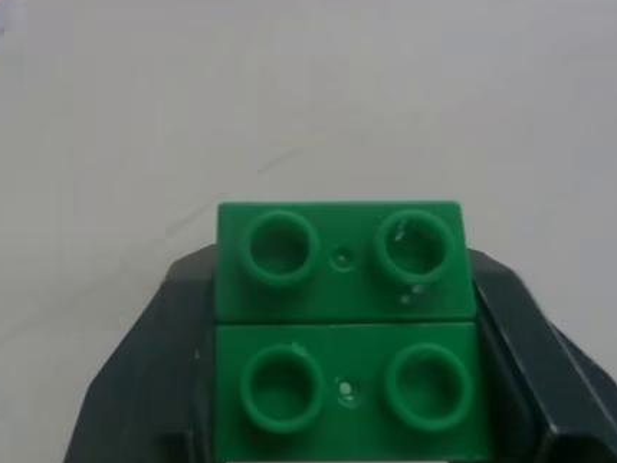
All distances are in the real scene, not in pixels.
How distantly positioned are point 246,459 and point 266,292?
0.021 m

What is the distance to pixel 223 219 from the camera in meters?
0.077

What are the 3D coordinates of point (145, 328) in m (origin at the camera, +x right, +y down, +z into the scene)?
(-0.020, 0.012, 0.069)

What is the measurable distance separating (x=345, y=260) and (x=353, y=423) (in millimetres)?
21

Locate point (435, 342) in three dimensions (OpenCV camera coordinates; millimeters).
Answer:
(16, 14, 73)

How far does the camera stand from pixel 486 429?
0.070m

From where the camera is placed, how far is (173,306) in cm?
7.4

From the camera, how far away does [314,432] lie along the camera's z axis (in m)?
0.070

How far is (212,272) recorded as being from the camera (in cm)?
8.1

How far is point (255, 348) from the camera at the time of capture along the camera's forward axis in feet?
0.238

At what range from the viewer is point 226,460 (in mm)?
70

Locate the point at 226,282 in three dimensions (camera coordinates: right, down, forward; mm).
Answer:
(-11, 7, 75)

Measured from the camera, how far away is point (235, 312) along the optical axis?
2.91 inches

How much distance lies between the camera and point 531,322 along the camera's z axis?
73 mm

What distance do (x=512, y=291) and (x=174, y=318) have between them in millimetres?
45

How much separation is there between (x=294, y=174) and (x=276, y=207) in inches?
7.50

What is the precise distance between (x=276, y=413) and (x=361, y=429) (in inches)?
0.41
